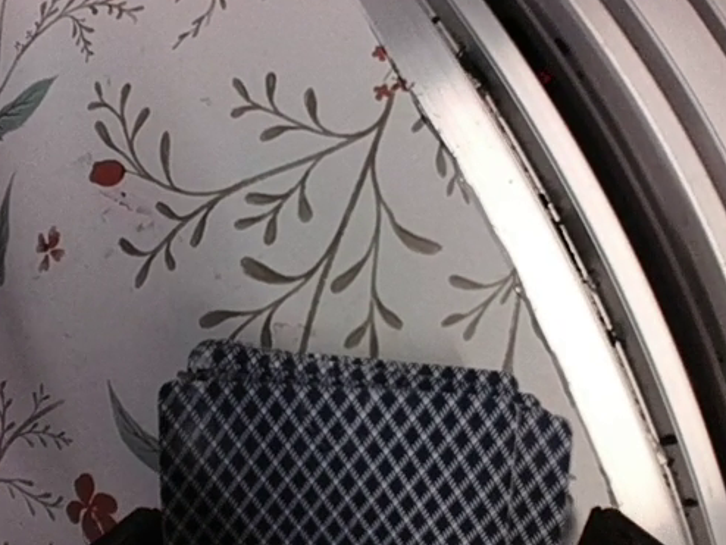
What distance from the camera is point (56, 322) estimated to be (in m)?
0.112

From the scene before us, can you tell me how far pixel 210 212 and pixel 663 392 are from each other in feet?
0.410

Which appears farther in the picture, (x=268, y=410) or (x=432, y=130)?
(x=432, y=130)

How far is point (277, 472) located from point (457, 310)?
5.1cm

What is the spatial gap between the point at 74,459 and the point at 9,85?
0.112 meters

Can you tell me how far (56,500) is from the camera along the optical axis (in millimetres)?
108

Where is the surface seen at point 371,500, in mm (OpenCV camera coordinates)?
(1, 37, 76)

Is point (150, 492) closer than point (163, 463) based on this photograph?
No

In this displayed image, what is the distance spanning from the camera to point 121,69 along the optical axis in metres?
0.118

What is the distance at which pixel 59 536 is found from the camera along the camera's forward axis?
107mm

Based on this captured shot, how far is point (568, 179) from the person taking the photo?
12.2 cm

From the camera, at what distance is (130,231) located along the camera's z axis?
4.44 inches

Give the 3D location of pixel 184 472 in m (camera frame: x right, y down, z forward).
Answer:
(-0.031, 0.034, 0.077)

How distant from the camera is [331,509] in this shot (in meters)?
0.076

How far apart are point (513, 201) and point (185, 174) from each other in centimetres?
7.6

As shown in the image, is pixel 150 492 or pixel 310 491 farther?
pixel 150 492

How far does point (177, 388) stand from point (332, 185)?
0.055m

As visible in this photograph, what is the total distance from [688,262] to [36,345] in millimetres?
172

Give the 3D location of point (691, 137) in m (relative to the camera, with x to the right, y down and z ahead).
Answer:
(0.084, -0.036, 0.107)

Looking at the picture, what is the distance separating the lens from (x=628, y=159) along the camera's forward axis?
12.0 cm

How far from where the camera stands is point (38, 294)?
113 mm
